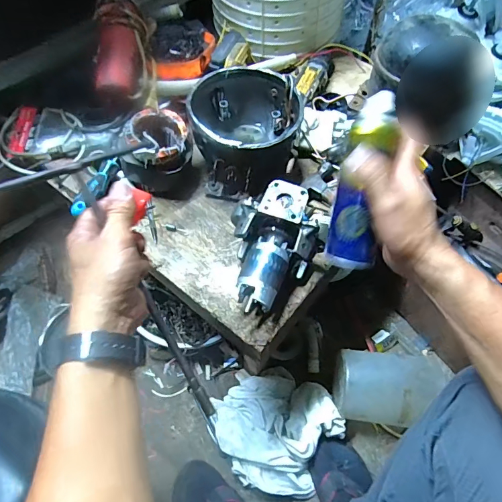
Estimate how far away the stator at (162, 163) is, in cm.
65.1
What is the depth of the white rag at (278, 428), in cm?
75.3
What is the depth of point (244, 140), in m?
0.604
